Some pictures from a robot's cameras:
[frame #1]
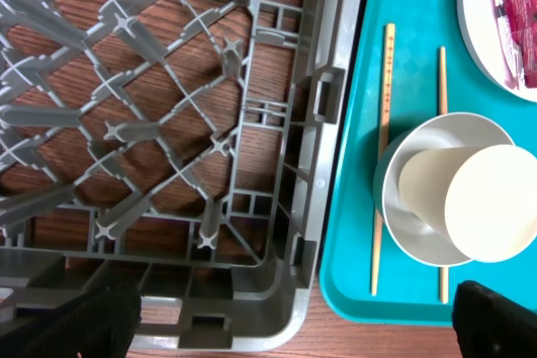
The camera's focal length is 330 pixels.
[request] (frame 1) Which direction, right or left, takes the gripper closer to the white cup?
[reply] right
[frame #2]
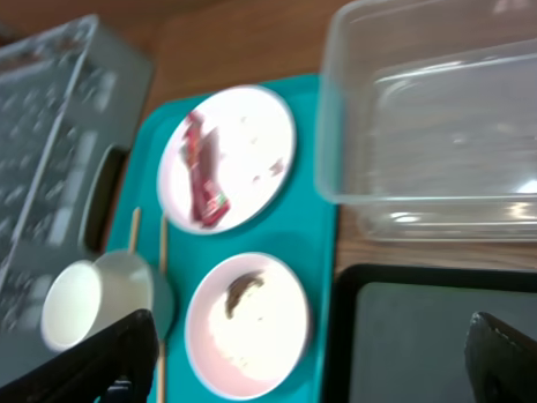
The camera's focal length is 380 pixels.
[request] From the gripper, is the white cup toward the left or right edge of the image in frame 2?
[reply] left
